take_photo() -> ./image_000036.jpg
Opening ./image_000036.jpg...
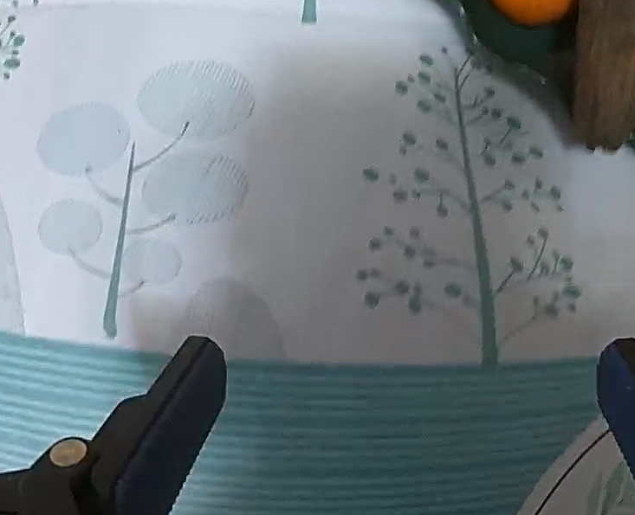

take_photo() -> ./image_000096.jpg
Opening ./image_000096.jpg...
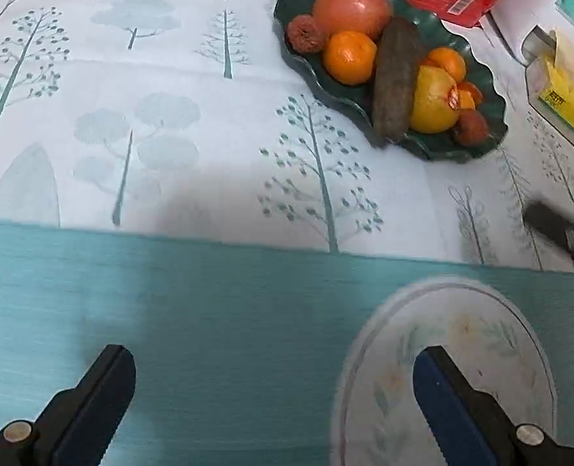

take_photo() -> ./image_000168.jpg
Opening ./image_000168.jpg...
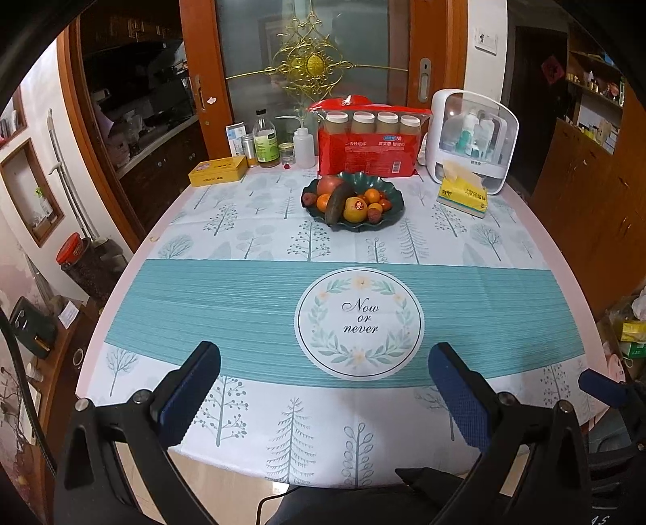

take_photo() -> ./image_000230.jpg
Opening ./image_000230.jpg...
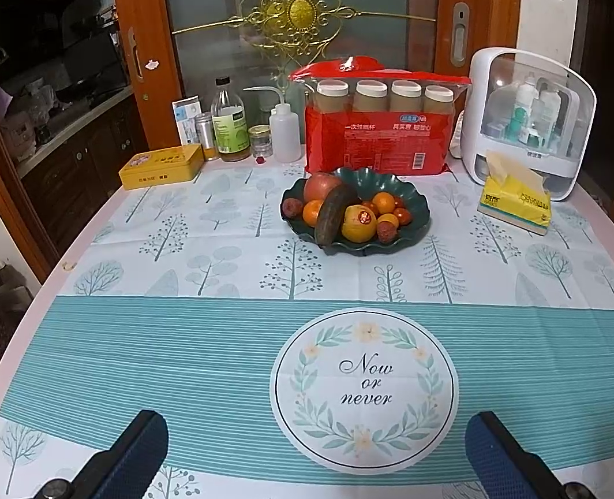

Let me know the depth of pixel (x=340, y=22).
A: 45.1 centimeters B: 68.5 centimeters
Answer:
B
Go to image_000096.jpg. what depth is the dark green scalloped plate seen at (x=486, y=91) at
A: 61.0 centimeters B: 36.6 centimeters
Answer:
B
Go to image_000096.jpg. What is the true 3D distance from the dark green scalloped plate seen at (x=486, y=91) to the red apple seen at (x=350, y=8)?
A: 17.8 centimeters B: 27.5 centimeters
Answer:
A
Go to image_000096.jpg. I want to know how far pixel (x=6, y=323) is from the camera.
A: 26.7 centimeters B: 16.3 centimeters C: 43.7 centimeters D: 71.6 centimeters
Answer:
B
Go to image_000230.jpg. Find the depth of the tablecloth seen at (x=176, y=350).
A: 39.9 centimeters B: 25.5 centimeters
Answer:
A
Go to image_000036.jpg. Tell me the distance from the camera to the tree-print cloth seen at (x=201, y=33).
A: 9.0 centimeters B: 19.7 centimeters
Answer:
B
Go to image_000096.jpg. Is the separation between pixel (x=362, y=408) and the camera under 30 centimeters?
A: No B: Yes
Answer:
B
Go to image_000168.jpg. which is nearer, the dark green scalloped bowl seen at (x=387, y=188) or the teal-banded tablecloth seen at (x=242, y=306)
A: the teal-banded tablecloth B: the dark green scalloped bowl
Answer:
A
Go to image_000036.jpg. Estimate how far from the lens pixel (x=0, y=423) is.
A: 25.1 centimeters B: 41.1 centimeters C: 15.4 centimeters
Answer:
C
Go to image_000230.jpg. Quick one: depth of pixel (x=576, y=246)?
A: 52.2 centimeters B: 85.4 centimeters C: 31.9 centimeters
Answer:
A
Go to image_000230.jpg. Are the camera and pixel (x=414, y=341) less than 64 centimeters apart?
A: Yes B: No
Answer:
A
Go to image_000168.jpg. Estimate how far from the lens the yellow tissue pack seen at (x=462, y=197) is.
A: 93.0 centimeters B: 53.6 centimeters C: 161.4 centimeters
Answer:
B
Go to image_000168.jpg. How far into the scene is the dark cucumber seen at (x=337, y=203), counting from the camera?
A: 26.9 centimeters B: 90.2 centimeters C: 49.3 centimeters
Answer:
C
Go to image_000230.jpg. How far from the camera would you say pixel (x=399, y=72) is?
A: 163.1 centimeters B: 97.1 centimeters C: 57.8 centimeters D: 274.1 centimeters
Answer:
C
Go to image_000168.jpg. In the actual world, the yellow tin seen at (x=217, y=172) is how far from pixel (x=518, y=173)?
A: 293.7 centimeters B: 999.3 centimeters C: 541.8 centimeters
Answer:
A
